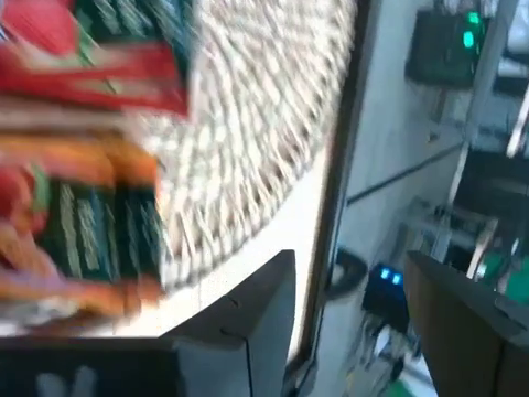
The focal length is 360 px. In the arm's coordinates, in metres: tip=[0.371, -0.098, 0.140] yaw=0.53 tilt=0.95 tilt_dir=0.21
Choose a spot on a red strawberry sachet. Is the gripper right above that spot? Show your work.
Red strawberry sachet: at (44, 45)
Going straight down, the gripper lands at: (103, 134)
Gap right in the image ≈ -0.024 m
Gap up in the image ≈ 0.052 m
Image right, in the arm's axes = (cos(yaw), sin(yaw)) = (cos(0.53), sin(0.53)) = (0.863, 0.506)
Image up, in the arm's axes = (-sin(yaw), cos(yaw)) = (-0.506, 0.863)
Move = gap right * image right + gap up * image up = -0.024 * (0.863, 0.506) + 0.052 * (-0.506, 0.863) = (-0.047, 0.033) m
Goal = tip + move = (0.371, -0.098) + (-0.047, 0.033) = (0.324, -0.065) m
Length of the move = sqrt((-0.047)^2 + 0.033^2) = 0.057 m
Lined up (within 0.02 m)? 0.057 >= 0.02, so no
